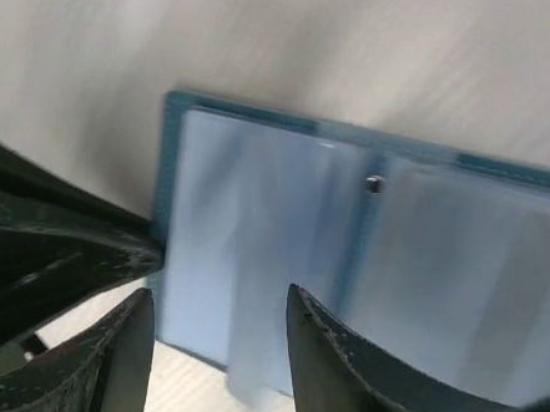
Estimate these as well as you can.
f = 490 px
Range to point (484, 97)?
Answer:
around 0.141 metres
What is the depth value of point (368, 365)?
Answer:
around 0.089 metres
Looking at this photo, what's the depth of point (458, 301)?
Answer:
around 0.146 metres
